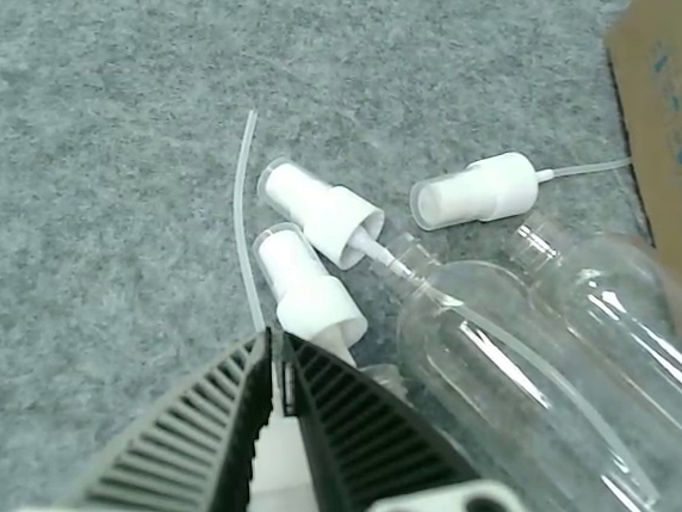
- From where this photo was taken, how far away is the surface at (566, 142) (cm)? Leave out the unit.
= 22.0
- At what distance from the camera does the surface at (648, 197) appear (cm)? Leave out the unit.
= 20.9
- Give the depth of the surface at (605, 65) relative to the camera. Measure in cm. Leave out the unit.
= 24.8
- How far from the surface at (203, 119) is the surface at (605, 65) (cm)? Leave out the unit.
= 18.1
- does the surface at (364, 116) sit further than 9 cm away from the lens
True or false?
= True.
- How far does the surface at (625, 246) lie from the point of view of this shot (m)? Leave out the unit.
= 0.189
